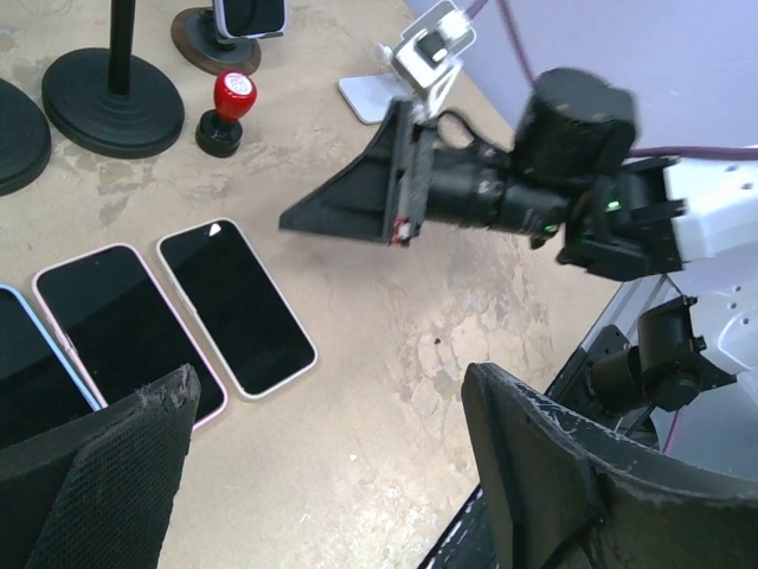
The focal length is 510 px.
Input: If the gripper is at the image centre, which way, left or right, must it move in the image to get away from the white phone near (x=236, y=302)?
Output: right
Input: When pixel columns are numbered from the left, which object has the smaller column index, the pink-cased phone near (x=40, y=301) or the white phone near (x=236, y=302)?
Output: the pink-cased phone
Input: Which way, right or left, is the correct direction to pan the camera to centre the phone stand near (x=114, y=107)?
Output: left
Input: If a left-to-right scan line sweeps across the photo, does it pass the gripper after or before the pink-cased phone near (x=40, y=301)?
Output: after
